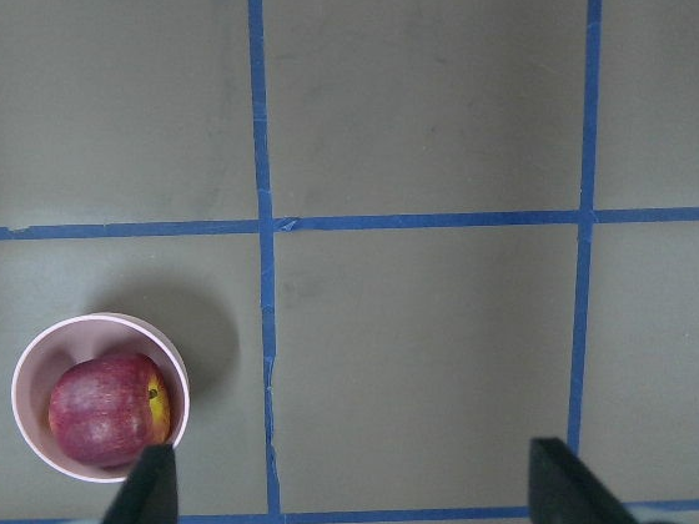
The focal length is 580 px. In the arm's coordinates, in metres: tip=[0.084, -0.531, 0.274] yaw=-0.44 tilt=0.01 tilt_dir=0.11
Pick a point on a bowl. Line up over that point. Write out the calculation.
Bowl: at (80, 338)
Going straight down, the gripper lands at: (321, 289)
Offset right in the image ≈ -0.177 m
Offset up in the image ≈ -0.032 m
Image right, in the arm's axes = (cos(yaw), sin(yaw)) = (cos(-0.44), sin(-0.44)) = (0.905, -0.426)
Image up, in the arm's axes = (-sin(yaw), cos(yaw)) = (0.426, 0.905)
Move = offset right × image right + offset up × image up = -0.177 × (0.905, -0.426) + (-0.032) × (0.426, 0.905) = (-0.174, 0.046) m
New position = tip + move = (0.084, -0.531) + (-0.174, 0.046) = (-0.090, -0.485) m
Length of the move = √((-0.174)² + 0.046²) = 0.180 m
Lined up before moving (within 0.02 m)? 0.180 ≥ 0.02, so no
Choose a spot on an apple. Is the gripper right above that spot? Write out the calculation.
Apple: at (110, 403)
Going straight down, the gripper lands at: (321, 289)
Offset right in the image ≈ -0.138 m
Offset up in the image ≈ -0.059 m
Image right, in the arm's axes = (cos(yaw), sin(yaw)) = (cos(-0.44), sin(-0.44)) = (0.905, -0.426)
Image up, in the arm's axes = (-sin(yaw), cos(yaw)) = (0.426, 0.905)
Move = offset right × image right + offset up × image up = -0.138 × (0.905, -0.426) + (-0.059) × (0.426, 0.905) = (-0.150, 0.005) m
New position = tip + move = (0.084, -0.531) + (-0.150, 0.005) = (-0.066, -0.526) m
Length of the move = √((-0.150)² + 0.005²) = 0.150 m
Lined up (within 0.02 m)? 0.150 ≥ 0.02, so no
